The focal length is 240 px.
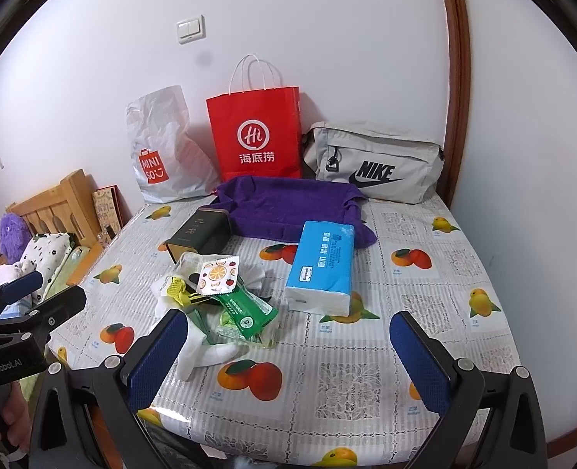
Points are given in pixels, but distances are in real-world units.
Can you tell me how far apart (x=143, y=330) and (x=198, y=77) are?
691mm

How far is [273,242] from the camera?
472 mm

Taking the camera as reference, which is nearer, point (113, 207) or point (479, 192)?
point (479, 192)

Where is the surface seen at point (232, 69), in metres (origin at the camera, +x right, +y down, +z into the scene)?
(-0.164, -0.487, 0.565)

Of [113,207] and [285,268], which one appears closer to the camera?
[285,268]

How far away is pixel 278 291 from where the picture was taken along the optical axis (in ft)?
1.229

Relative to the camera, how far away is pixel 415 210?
538mm

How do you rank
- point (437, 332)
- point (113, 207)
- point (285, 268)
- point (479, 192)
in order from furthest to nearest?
point (113, 207) > point (479, 192) > point (285, 268) > point (437, 332)

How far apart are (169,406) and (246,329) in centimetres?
15.5

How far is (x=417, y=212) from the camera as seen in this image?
0.535 metres

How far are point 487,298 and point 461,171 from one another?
48.8cm

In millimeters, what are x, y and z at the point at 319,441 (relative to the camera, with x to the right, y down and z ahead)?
(34, 227, 188)

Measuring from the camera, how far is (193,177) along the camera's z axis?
0.604m

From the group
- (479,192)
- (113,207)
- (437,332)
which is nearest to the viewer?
(437,332)

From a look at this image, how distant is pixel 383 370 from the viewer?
250 mm

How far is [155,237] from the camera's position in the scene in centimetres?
51.8

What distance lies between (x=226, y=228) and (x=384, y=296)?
0.319 metres

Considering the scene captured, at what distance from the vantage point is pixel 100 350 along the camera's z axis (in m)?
0.272

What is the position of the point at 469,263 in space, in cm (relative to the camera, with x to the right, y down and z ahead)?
(36.8, 5.5, 37.9)

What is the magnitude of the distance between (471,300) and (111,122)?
3.871 feet

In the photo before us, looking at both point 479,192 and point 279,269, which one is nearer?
point 279,269

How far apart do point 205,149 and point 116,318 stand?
57.7 cm

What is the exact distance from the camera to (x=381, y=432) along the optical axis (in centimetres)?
18.5
